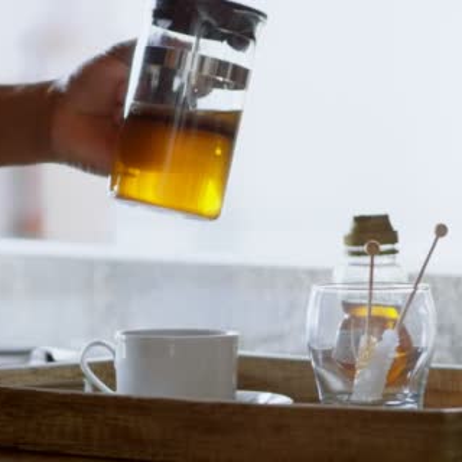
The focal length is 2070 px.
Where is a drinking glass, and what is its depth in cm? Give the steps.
Location: (354, 350)
Endpoints: (308, 321), (429, 363)
Size in the image = sqrt((429 - 308)^2 + (363 - 321)^2) = 128 px
Real size ≈ 9.5 cm
Distance from the camera = focal length * real size / size in the image = 2070 * 9.5 / 128 = 153.6 cm
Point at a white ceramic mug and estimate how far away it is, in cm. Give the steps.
Location: (171, 363)
Endpoints: (80, 361), (236, 364)
Size in the image = sqrt((236 - 80)^2 + (364 - 361)^2) = 156 px
Real size ≈ 11.3 cm
Distance from the camera = focal length * real size / size in the image = 2070 * 11.3 / 156 = 149.9 cm
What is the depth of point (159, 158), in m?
1.464
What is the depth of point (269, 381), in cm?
165.7
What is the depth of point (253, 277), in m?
2.038
